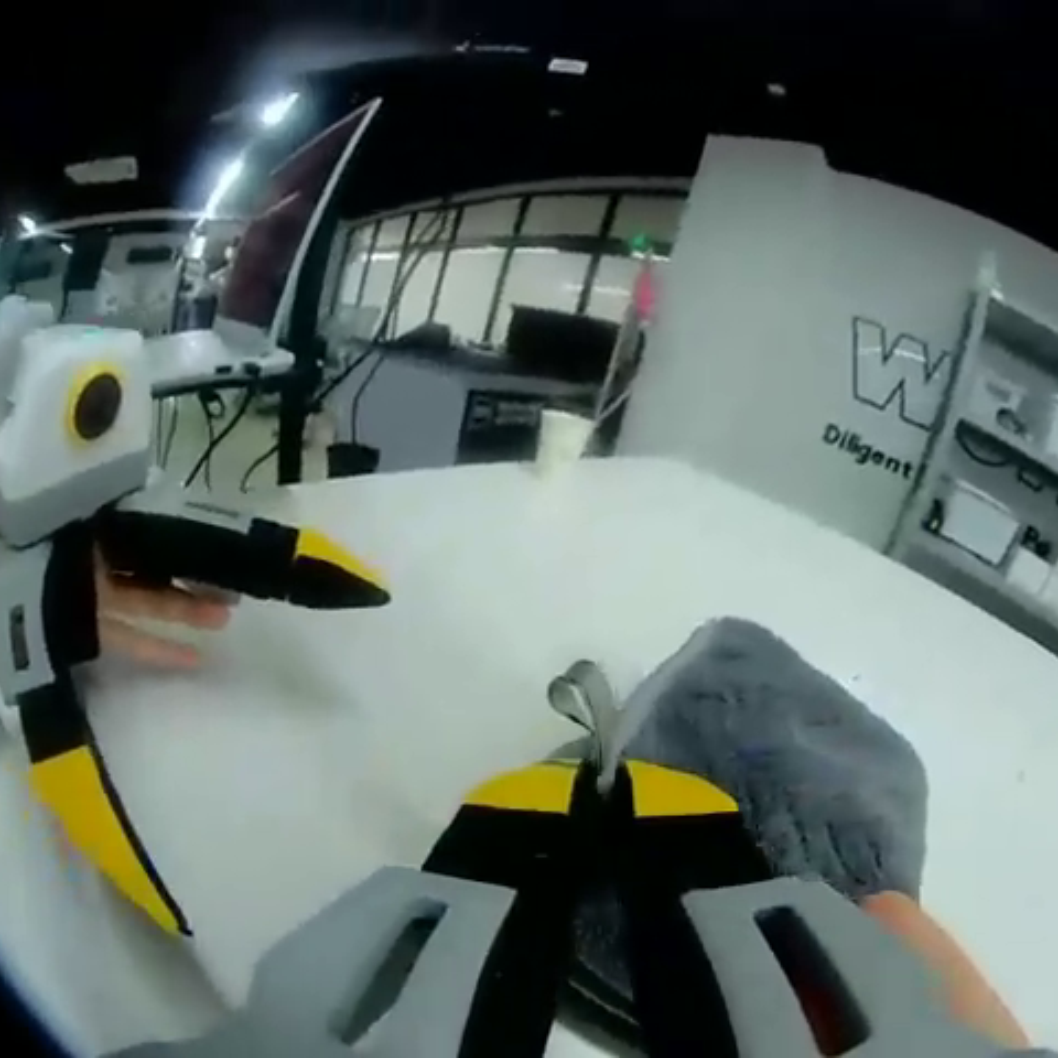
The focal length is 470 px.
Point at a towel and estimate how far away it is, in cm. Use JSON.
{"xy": [792, 750], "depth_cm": 16.9}
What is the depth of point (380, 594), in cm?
19.5
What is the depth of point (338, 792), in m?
0.156
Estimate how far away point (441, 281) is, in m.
4.335
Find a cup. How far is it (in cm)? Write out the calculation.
Position in the image: (563, 437)
Endpoints: (560, 469), (569, 412)
Apparent size = sqrt((569 - 560)^2 + (469 - 412)^2) = 58 px
True size ≈ 7.8 cm
Depth = focal length * true size / apparent size = 470 * 7.8 / 58 = 63.2 cm
